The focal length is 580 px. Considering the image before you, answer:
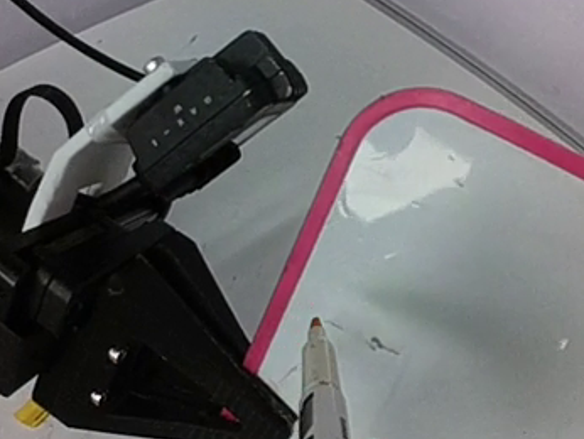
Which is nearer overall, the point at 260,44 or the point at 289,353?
the point at 260,44

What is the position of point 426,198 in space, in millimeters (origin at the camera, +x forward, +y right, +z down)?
(169, 40, -6)

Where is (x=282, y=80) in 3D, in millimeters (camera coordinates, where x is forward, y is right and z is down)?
(162, -3, -39)

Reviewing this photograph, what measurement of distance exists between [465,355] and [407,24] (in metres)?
0.515

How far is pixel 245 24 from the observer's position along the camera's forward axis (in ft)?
1.917

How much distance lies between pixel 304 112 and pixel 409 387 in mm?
360

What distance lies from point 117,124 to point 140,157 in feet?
0.041

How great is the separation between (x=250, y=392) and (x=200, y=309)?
0.034 meters

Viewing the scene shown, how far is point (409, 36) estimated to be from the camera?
58.1 centimetres

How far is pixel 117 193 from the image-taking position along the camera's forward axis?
0.200 meters

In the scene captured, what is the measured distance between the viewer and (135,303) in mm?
173

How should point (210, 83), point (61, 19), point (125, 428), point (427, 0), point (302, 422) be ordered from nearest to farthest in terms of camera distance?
point (302, 422) < point (210, 83) < point (125, 428) < point (61, 19) < point (427, 0)

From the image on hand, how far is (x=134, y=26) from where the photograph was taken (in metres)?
0.575

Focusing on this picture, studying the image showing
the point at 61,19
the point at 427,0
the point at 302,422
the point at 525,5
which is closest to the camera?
the point at 302,422

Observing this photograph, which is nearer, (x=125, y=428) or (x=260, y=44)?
(x=260, y=44)

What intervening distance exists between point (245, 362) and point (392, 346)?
0.052 metres

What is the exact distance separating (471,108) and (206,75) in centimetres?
7.6

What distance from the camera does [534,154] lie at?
0.154 m

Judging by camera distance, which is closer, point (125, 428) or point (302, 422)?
point (302, 422)

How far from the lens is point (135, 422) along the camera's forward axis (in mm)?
186

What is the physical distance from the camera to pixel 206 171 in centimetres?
18.5

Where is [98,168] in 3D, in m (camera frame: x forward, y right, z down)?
(0.185, -0.064, -0.017)

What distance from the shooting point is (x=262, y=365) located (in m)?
0.200
